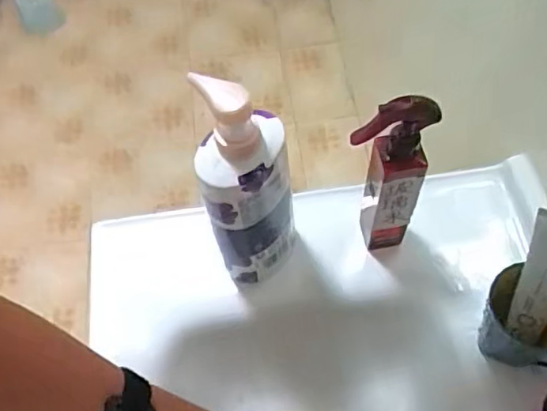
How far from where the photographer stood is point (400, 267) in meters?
0.636

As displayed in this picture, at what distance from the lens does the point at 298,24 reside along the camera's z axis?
71.37 inches

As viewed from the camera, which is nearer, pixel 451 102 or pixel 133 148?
pixel 133 148

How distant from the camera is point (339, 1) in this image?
1713mm

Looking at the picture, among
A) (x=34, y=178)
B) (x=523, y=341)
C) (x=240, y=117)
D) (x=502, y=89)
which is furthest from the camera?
(x=502, y=89)

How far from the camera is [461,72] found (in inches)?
72.19

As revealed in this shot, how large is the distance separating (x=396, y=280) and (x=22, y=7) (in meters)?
1.612

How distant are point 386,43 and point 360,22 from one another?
0.390ft

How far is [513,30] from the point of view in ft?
5.586

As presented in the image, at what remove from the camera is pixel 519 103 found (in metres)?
1.844

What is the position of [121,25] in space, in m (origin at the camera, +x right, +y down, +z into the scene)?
(-0.478, -0.565, 1.774)

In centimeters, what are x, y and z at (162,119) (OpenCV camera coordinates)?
(-33.8, -26.1, 171.9)

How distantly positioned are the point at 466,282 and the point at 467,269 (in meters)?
0.016

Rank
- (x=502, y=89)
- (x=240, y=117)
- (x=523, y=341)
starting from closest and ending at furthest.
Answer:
(x=240, y=117)
(x=523, y=341)
(x=502, y=89)

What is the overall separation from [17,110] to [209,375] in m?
1.341

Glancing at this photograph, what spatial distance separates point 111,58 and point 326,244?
4.382 ft

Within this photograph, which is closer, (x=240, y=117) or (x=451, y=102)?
(x=240, y=117)

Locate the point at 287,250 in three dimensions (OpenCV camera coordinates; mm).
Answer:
(15, 48, 602)

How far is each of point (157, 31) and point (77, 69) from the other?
0.911 ft

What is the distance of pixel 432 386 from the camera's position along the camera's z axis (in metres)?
0.596

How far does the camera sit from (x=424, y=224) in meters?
0.650

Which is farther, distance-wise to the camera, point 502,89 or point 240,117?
point 502,89

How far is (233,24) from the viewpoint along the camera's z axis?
1.808m
